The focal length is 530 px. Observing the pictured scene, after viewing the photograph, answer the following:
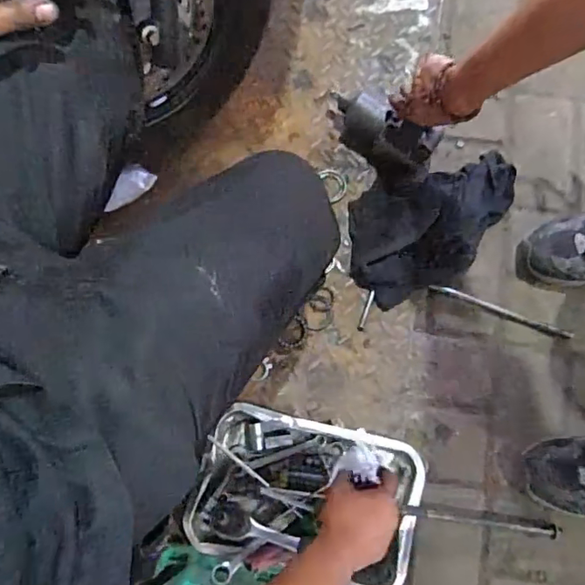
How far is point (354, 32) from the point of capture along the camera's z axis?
0.91m

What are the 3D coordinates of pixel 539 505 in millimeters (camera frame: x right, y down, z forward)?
(348, 301, 740)

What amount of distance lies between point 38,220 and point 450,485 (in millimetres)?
638

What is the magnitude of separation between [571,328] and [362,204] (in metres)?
0.37

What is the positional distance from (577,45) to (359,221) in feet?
1.28

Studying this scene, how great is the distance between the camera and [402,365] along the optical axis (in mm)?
799

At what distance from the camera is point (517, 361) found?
2.611ft

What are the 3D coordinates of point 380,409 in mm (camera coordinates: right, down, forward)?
(130, 174, 778)

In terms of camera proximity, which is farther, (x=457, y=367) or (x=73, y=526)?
(x=457, y=367)

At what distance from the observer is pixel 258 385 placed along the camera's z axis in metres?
0.78

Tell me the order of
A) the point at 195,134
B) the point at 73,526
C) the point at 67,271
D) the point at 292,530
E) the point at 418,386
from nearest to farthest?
the point at 73,526, the point at 67,271, the point at 292,530, the point at 418,386, the point at 195,134

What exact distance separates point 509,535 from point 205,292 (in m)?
0.57

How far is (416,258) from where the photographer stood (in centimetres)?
78.8

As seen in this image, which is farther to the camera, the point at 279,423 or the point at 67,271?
the point at 279,423

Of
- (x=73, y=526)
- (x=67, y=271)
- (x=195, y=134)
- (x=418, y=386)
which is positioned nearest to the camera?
(x=73, y=526)

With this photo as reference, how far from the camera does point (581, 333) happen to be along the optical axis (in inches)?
31.68

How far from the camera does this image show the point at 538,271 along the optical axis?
80.0 cm

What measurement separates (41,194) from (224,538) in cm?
49.2

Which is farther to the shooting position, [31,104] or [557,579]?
[557,579]

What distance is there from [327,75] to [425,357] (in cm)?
49.9

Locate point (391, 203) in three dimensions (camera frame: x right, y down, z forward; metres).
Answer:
(0.153, -0.137, 0.818)

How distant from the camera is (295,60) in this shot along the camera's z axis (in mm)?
912

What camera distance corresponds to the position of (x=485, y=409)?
0.77m
